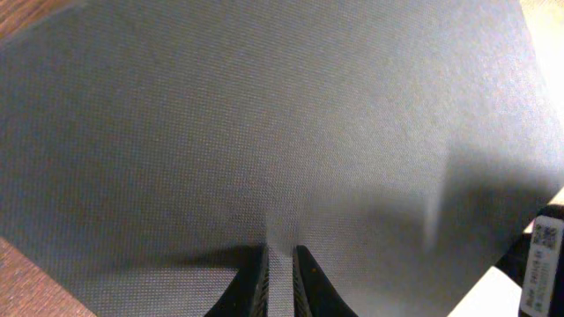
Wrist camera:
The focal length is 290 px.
How far does the camera sit from the white printed label? Report lengths in m. Tell me briefly. 0.130m or so.
Relative to the TCP, is the white printed label off to the right? Yes or no? Yes.
